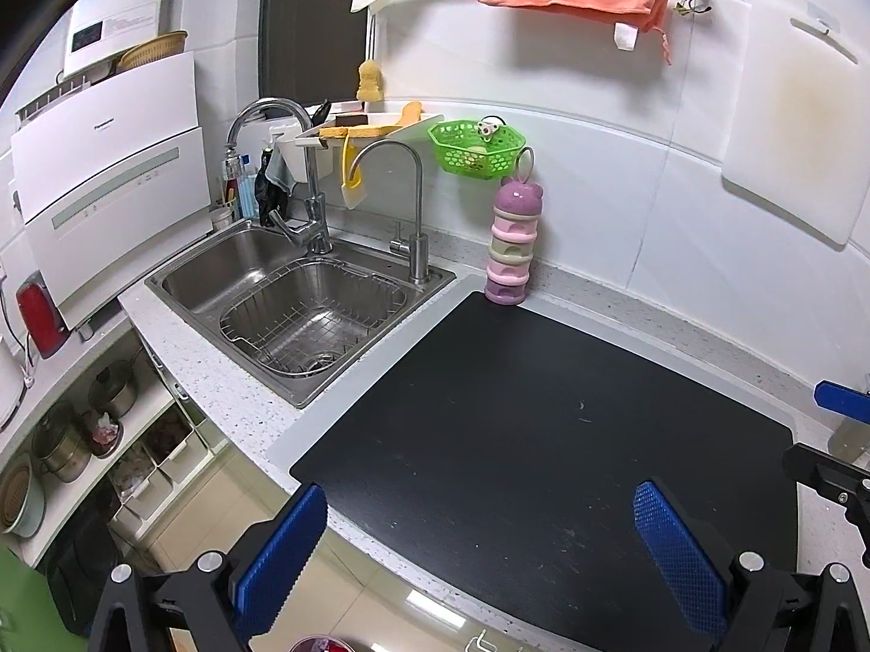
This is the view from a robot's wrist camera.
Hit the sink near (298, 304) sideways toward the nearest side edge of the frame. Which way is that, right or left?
Left

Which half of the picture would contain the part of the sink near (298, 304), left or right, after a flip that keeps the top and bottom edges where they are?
Right

